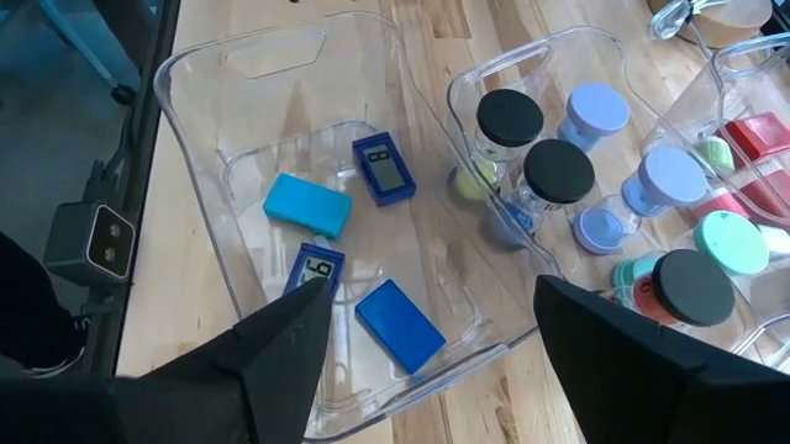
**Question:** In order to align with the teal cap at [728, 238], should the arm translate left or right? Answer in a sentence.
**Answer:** To line up with the teal cap at [728, 238], the gripper must shift right.

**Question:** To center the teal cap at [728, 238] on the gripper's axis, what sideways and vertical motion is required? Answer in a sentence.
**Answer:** It's 0.197m to the right and 0.042m down in the gripper's frame.

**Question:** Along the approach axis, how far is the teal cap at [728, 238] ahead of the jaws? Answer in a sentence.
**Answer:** The fingertips would draw level with the teal cap at [728, 238] after a forward move of 0.137m.

